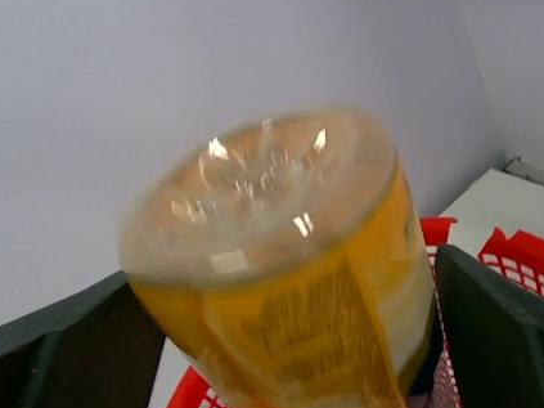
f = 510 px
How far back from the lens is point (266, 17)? 18.7 in
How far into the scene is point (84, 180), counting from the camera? 17.9 in
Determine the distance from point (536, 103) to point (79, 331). 23.0 in
